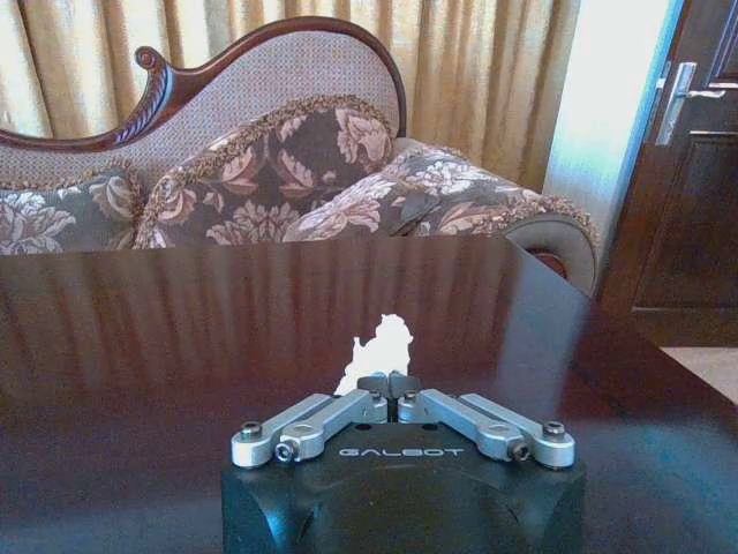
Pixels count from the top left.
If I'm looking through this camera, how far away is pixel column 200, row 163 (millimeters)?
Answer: Its depth is about 1243 mm.
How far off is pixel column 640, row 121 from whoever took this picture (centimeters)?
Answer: Pixel column 640, row 121 sits about 145.3 cm away.
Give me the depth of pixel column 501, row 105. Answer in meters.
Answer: Somewhere near 2.229 m.
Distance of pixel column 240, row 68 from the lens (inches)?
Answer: Its depth is about 54.2 in.
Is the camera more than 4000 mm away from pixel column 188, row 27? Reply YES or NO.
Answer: NO
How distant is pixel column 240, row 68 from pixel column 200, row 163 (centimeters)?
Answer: Looks like 36.1 cm.
